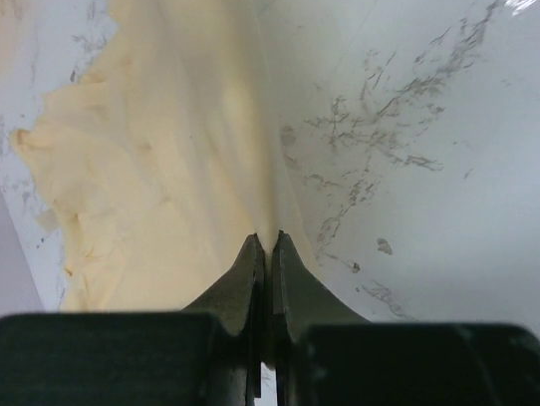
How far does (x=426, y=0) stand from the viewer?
0.19m

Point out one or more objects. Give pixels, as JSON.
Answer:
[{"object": "fabric", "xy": [189, 144]}]

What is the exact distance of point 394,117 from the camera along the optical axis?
21.1 centimetres

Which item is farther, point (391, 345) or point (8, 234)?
point (8, 234)

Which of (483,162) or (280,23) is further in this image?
(280,23)

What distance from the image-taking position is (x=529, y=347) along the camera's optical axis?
3.3 cm

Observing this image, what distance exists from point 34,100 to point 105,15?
0.19 m

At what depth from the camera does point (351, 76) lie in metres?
0.22

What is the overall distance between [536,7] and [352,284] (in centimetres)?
17.2

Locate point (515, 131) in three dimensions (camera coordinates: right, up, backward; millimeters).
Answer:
(114, 33, -178)

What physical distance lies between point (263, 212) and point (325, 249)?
0.356ft

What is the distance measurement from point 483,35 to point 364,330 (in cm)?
19.3

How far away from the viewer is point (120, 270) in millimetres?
384

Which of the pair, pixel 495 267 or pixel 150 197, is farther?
pixel 150 197

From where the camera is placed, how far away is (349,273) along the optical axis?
0.814 feet

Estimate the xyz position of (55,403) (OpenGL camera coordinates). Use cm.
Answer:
(-1.7, -1.5, -3.0)

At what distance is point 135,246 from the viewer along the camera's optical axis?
36.4cm

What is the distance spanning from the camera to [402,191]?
217 mm
